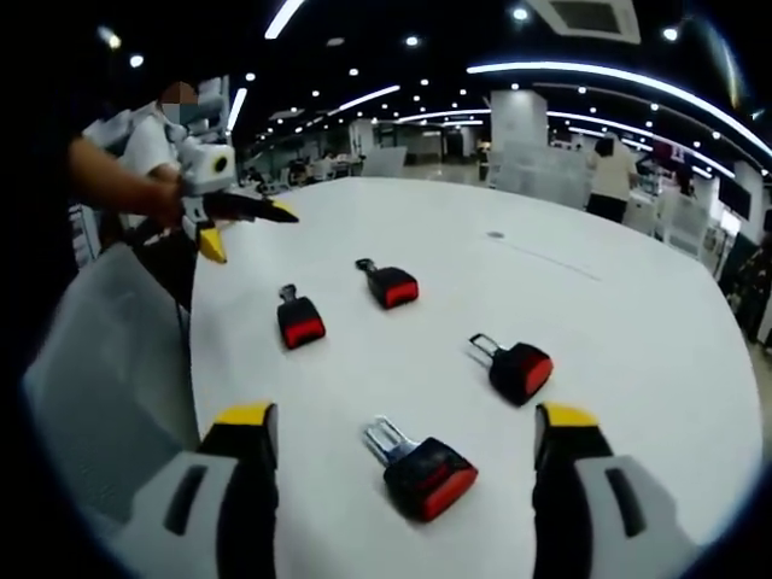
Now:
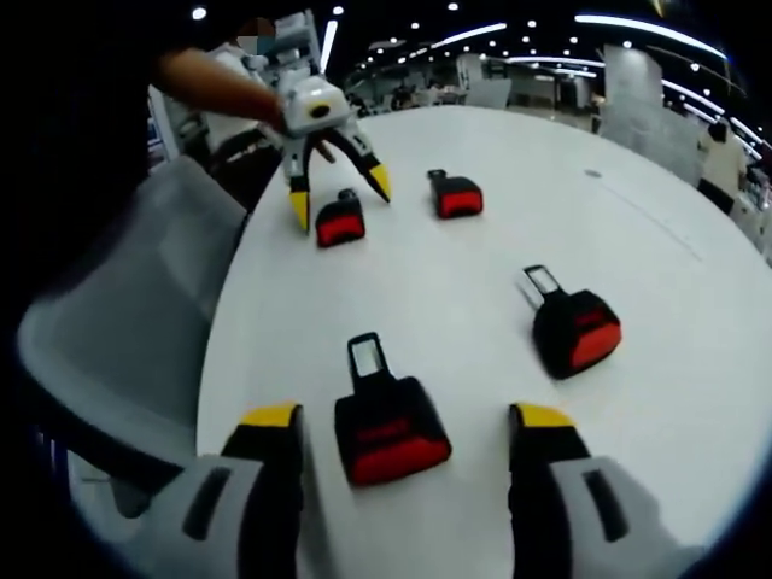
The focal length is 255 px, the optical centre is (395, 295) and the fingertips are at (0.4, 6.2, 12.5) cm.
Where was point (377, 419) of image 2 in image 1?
[422, 472]
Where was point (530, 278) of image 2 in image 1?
[475, 345]
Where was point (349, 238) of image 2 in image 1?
[312, 338]
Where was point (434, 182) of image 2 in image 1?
[370, 275]
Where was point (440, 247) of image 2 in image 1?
[392, 335]
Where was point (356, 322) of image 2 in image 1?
[353, 411]
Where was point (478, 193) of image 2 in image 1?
[414, 282]
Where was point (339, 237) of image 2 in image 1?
[303, 338]
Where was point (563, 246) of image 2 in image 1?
[489, 311]
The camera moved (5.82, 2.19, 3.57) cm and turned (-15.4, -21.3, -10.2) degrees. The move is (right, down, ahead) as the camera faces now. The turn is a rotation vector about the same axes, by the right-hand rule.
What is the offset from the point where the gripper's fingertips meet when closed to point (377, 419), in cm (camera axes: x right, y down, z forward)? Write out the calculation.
Match in image 1: (422, 472)
Lens distortion: large, but it has little effect on this depth
With the camera's turn undone = (422, 472) rotated by (15.4, 21.3, 10.2) degrees = (489, 404)
Parallax in x = 489 - 377 = 112 px
Pixels from centre = 489 - 395 = 94 px
Depth = (focal length * move right - pixels from centre * move ahead) / parallax = (255 * 5.82 - 94 * 3.57) / 112 = (1484.1 - 335.58) / 112 = 1148.52 / 112 = 10.3 cm
Right of the camera ~ -0.8 cm
Down from the camera ~ 5.6 cm
From the fingertips = (right, down, depth) - fingertips = (-0.8, 5.6, 10.3) - (0.4, 6.2, 12.5) = (-1.2, -0.6, -2.2) cm
If I closed now, would that point be between the fingertips? yes
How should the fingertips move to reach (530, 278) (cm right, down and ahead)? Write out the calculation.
Match in image 1: (475, 345)
Lens distortion: too large to triangulate
Depth by eye ~ 16.6 cm
Right of the camera ~ 9.8 cm
Down from the camera ~ -1.3 cm
From the fingertips = (right, down, depth) - fingertips = (9.8, -1.3, 16.6) - (0.4, 6.2, 12.5) = (9.4, -7.5, 4.1) cm
If I closed now, would that point be between the fingertips? no
